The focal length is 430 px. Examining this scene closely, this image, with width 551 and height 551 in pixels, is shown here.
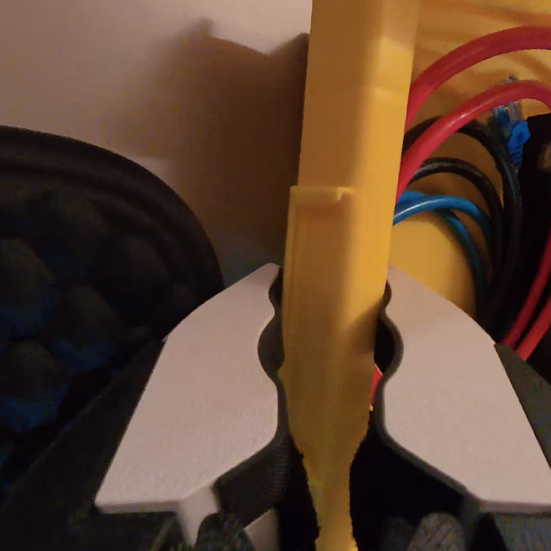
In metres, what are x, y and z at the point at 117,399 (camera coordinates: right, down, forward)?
(-0.028, 0.023, 0.083)

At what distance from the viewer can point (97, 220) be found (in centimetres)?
10.5

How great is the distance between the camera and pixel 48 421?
4.12 inches

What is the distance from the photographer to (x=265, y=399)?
0.080m

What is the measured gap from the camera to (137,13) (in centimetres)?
11.9

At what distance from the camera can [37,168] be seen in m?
0.100

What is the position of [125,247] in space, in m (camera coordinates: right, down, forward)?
(-0.035, -0.006, 0.109)

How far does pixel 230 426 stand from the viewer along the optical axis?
7.5cm

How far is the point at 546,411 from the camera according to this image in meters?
0.071

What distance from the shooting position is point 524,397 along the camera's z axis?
7.4 centimetres

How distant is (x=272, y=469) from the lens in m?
0.070

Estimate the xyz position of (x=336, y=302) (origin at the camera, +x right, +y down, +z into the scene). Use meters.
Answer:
(0.016, 0.007, 0.104)
